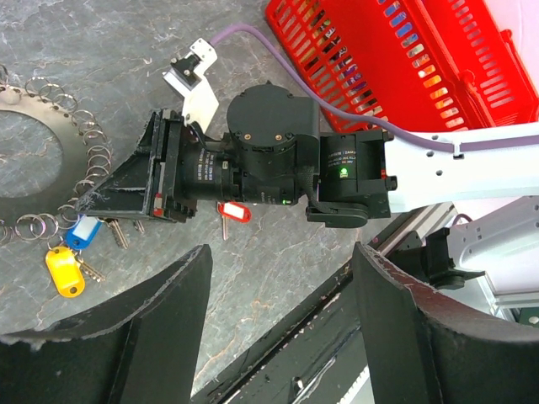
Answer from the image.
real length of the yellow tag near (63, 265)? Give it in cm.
about 4.9 centimetres
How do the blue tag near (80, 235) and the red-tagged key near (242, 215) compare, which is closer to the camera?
the blue tag
